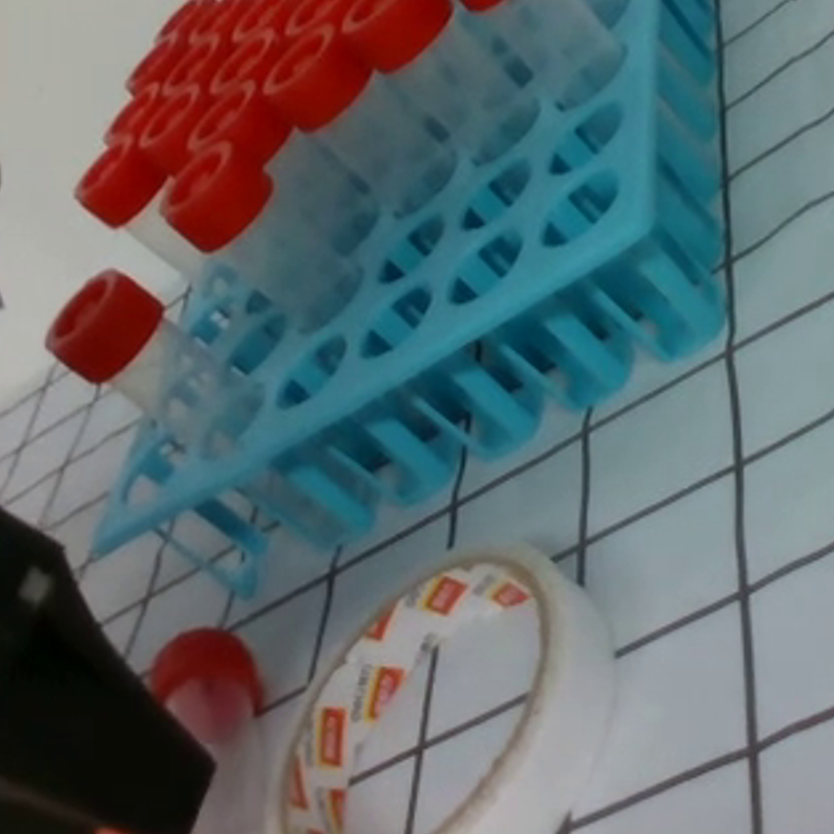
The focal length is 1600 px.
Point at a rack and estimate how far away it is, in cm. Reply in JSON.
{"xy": [548, 261], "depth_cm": 37.5}
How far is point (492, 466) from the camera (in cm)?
41.9
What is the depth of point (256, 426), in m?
0.419
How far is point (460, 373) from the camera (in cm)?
40.0
